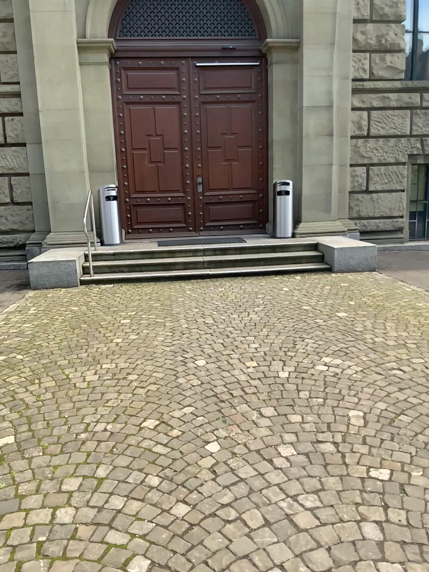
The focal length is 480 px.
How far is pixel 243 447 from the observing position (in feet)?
8.75

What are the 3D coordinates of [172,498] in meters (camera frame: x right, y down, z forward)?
(-0.20, 1.03, 2.25)

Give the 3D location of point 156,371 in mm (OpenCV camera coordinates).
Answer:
(-451, 720, 3754)

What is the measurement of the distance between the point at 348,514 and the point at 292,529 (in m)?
0.27

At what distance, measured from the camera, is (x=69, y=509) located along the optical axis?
2186 mm

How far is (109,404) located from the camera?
3.20m

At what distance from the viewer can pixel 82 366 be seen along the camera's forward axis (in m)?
3.88

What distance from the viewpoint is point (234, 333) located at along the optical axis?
4.66m

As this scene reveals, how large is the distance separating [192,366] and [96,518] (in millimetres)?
1785

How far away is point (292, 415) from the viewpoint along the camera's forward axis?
3002 mm

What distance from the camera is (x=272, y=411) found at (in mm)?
3062

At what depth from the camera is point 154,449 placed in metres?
2.66

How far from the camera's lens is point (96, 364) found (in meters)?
3.92

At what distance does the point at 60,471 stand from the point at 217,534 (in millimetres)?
934

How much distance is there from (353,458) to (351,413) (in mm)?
504

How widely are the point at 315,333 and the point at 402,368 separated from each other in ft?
3.31

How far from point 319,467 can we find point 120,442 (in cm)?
112

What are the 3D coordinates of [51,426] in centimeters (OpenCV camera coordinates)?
(-100, 91, 293)
